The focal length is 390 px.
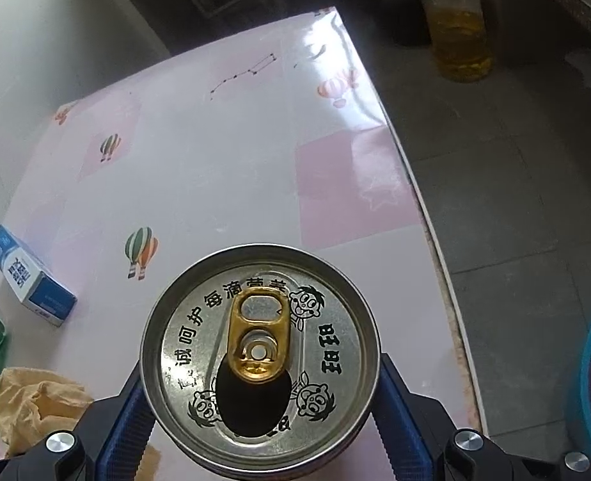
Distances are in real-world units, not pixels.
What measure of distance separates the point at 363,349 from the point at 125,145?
0.385 metres

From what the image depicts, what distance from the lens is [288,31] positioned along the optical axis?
40.3cm

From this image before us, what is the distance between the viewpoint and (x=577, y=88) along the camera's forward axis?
73.6 centimetres

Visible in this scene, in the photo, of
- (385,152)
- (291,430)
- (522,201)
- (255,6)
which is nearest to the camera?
(291,430)

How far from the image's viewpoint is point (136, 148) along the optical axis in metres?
0.382

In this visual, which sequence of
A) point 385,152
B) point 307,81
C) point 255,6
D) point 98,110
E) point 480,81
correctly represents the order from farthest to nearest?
1. point 255,6
2. point 480,81
3. point 98,110
4. point 307,81
5. point 385,152

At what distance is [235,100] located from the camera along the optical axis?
35.7 centimetres

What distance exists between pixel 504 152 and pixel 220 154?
681 millimetres

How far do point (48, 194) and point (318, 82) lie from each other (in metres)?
0.355

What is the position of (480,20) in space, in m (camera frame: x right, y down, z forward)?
(0.472, -0.560, 0.796)

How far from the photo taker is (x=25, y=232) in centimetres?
40.5

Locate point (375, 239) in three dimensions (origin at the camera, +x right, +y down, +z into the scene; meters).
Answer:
(0.045, -0.001, 0.219)

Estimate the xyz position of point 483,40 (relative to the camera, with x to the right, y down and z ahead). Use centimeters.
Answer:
(49.3, -52.4, 83.7)

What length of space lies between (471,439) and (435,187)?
2.518 feet

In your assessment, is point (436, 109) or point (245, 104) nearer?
point (245, 104)

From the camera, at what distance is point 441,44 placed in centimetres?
89.2

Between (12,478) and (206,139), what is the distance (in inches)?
12.45

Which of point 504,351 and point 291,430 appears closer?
point 291,430

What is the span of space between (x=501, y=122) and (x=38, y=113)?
99.7 cm

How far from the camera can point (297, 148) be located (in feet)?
0.937

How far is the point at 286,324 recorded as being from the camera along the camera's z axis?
0.331ft

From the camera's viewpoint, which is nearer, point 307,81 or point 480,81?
point 307,81

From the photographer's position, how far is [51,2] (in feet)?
2.380
